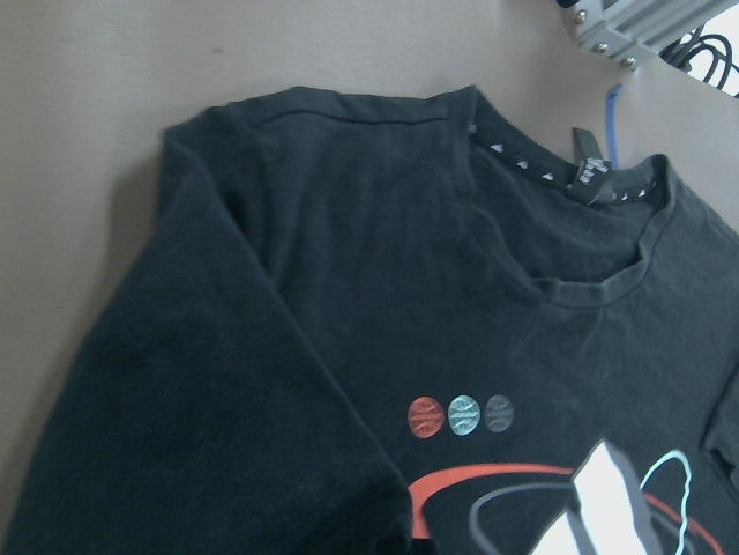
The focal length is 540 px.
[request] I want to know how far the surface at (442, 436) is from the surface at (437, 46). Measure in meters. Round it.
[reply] Around 0.22 m
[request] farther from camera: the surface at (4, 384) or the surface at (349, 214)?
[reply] The surface at (349, 214)
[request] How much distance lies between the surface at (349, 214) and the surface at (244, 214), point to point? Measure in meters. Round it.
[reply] Around 0.05 m
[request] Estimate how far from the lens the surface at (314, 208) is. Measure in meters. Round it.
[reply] Around 0.24 m
